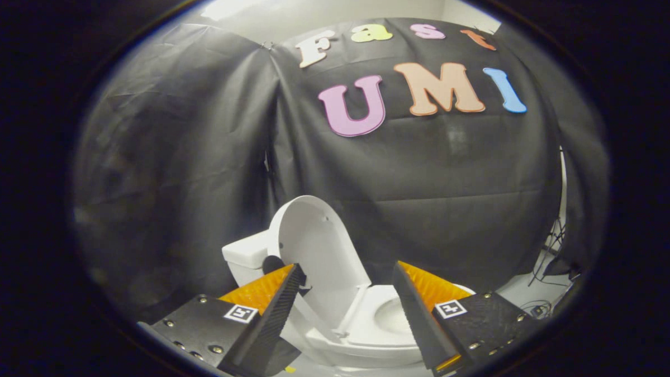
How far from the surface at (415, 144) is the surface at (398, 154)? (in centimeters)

Roughly 9.0 cm.

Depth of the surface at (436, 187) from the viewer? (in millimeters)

Roughly 658 mm from the viewpoint.

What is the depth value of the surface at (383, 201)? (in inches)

Looks like 29.8 in.

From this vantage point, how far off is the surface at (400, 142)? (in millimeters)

Close to 704 mm.

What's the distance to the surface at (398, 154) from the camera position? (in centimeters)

Around 71.5 cm.

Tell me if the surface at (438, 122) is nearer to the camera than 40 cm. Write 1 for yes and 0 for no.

0

